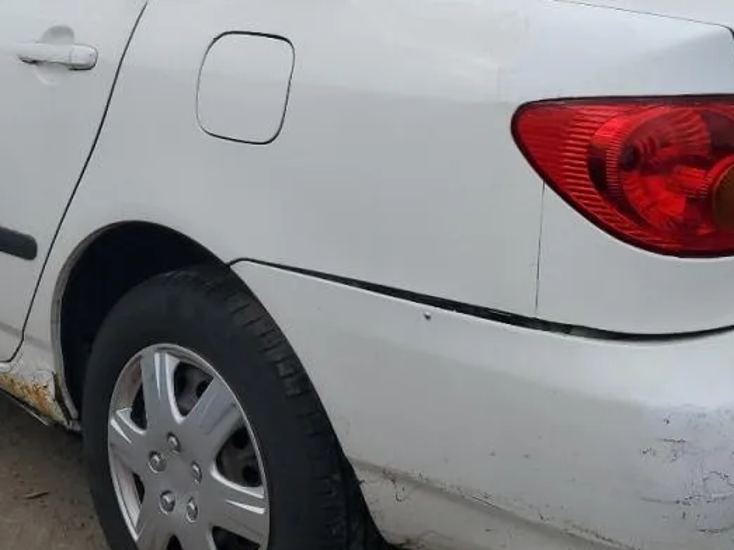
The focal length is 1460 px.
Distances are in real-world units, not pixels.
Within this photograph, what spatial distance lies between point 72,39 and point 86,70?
3.3 inches

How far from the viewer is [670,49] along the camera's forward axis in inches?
76.0

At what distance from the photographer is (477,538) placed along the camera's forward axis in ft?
7.09

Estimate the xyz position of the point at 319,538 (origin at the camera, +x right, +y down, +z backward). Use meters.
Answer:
(-0.08, 0.42, -2.34)

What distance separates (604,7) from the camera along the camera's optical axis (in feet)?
6.76

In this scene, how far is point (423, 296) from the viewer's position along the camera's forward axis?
2.07 metres

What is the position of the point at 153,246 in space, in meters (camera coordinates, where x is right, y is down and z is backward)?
(-0.39, -0.05, -2.64)

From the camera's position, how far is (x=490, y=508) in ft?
6.90

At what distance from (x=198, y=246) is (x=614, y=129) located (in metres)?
0.81

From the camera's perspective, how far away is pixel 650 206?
193cm

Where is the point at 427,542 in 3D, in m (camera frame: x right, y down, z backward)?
(0.09, 0.40, -2.25)

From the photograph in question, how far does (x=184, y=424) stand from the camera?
99.4 inches

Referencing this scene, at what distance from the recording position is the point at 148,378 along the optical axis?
2.58 metres

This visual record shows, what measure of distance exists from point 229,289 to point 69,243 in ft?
1.34

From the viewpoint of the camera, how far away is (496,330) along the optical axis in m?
2.00
